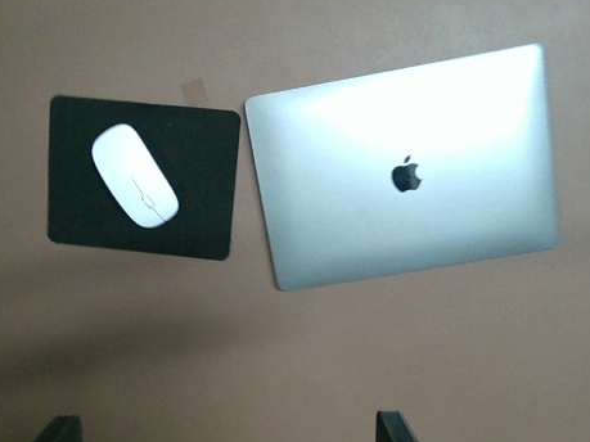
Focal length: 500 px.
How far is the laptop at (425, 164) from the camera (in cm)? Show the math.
Actual span ≈ 30.4 cm
Edges: (260, 193), (550, 144)
Apparent span = √((550 - 260)² + (193 - 144)²) = 294 px
Depth = focal length × actual span / apparent span = 500 × 30.4 / 294 = 51.7 cm
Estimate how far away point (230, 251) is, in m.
0.551
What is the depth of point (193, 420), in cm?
59.0
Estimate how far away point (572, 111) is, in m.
0.506
